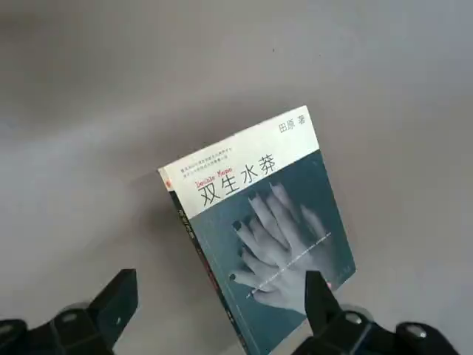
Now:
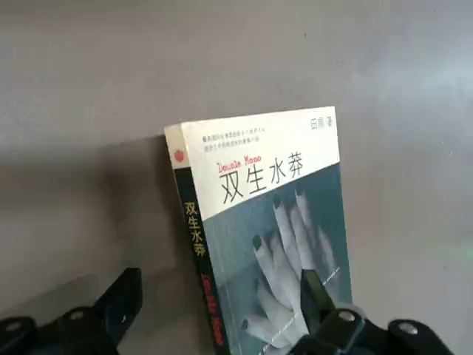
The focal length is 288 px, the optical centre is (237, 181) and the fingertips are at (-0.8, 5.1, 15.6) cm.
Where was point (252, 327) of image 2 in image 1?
[239, 278]
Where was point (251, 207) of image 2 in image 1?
[228, 203]
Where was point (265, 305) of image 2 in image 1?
[250, 264]
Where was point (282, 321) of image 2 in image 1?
[268, 274]
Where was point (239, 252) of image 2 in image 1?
[221, 234]
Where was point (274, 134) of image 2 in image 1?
[242, 148]
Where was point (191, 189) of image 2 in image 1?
[178, 202]
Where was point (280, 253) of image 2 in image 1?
[260, 229]
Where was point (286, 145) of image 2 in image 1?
[255, 152]
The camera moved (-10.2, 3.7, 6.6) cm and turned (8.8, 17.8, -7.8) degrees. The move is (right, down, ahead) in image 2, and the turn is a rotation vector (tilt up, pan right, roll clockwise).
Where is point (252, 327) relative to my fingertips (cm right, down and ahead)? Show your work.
Match in image 1: (239, 278)
Lens distortion: small
Without the rotation = (239, 278) rotated by (-8.8, -17.8, 7.8) degrees = (125, 331)
Shift in x = 125 − 252 = -127 px
Pixels from centre = 125 − 237 = -112 px
Depth = (focal length × move right − pixels from centre × move ahead) / shift = (288 × (-10.2) − (-112) × 6.6) / (-127) = (-2937.6 − (-739.2)) / (-127) = -2198.4 / (-127) = 17.3 cm
Right of the camera = (x − centre x) × depth / focal length = (252 − 237) × 17.3 / 288 = 0.9 cm
Down from the camera = (y − centre y) × depth / focal length = (327 − 181) × 17.3 / 288 = 8.8 cm
Offset = (right, down, depth) − fingertips = (0.9, 8.8, 17.3) − (-0.8, 5.1, 15.6) = (1.7, 3.7, 1.7) cm
Would the fingertips close on that exact spot? no
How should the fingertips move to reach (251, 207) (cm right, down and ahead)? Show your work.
Match in image 1: (228, 203)
Lens distortion: small
Without the rotation = (228, 203) rotated by (-8.8, -17.8, 7.8) degrees = (127, 243)
Shift in x = 127 − 251 = -124 px
Pixels from centre = 127 − 237 = -110 px
Depth = (focal length × move right − pixels from centre × move ahead) / shift = (288 × (-10.2) − (-110) × 6.6) / (-124) = (-2937.6 − (-726)) / (-124) = -2211.6 / (-124) = 17.8 cm
Right of the camera = (x − centre x) × depth / focal length = (251 − 237) × 17.8 / 288 = 0.9 cm
Down from the camera = (y − centre y) × depth / focal length = (207 − 181) × 17.8 / 288 = 1.6 cm
Offset = (right, down, depth) − fingertips = (0.9, 1.6, 17.8) − (-0.8, 5.1, 15.6) = (1.7, -3.5, 2.2) cm
Would the fingertips close on that exact spot? no
